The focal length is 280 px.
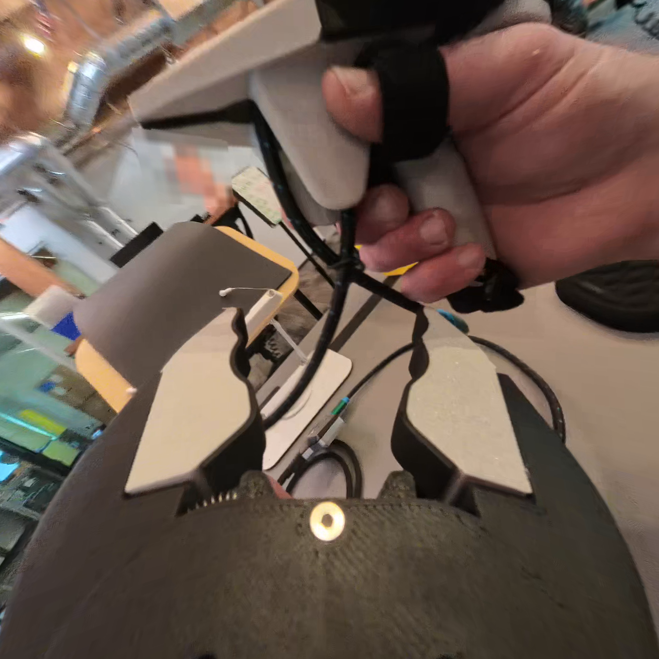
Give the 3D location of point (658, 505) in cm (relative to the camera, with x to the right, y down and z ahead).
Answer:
(19.4, 10.4, 16.3)

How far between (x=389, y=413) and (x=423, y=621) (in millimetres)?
322

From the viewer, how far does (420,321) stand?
114 millimetres

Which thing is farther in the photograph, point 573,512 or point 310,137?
point 310,137

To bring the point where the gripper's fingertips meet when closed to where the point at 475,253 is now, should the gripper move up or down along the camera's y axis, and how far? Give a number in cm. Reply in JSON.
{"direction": "up", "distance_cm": 2.2}

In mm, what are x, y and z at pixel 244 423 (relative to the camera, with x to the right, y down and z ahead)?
(-22, 24, 70)

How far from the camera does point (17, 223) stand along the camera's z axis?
9.426 ft

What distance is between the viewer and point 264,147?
10.7 centimetres

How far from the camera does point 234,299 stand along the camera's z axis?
44.9 centimetres

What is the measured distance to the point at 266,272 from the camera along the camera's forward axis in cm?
46.9

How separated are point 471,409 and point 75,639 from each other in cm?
8.4

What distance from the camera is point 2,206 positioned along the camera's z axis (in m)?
2.791

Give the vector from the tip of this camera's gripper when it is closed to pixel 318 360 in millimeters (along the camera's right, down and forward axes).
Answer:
(-7, 27, 9)

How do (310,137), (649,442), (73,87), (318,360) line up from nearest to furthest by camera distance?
(310,137) < (318,360) < (649,442) < (73,87)

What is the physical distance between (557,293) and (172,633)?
1.251 feet

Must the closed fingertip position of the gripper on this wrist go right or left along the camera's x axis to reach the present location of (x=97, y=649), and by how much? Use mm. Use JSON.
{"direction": "left", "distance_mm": 31}

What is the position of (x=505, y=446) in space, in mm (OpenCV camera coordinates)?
(41, 28, 65)

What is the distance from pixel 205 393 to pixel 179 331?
0.408m

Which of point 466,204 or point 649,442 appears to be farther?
point 649,442

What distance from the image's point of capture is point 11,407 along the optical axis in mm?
4203

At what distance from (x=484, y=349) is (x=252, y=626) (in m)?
0.341

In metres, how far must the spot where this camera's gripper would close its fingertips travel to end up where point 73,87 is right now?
3.778

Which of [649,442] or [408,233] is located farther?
[649,442]

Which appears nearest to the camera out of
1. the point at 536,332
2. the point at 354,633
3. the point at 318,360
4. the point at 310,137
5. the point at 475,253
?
the point at 354,633

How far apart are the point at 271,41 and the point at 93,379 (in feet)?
1.653

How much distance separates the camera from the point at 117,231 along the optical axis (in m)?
3.731

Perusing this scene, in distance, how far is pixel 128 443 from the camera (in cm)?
6.6
